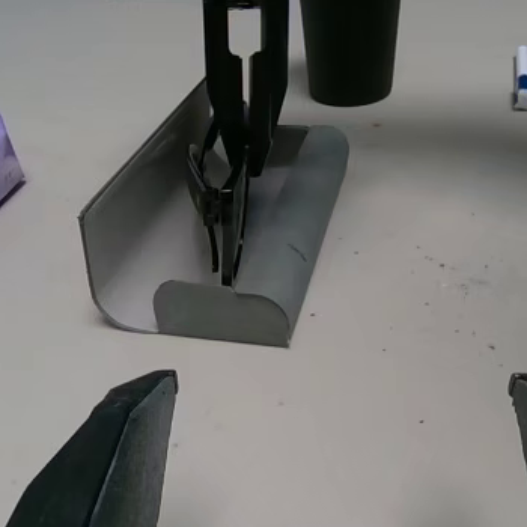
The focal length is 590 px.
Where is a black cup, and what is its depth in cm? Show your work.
Location: (350, 44)
Edge pixels: (306, 45), (395, 45)
Apparent size = 395 − 306 = 89 px
Real size ≈ 5.8 cm
Depth = focal length × real size ÷ apparent size = 590 × 5.8 ÷ 89 = 38.4 cm
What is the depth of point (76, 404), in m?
0.214
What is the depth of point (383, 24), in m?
0.374
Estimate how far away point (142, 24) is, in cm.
61.3
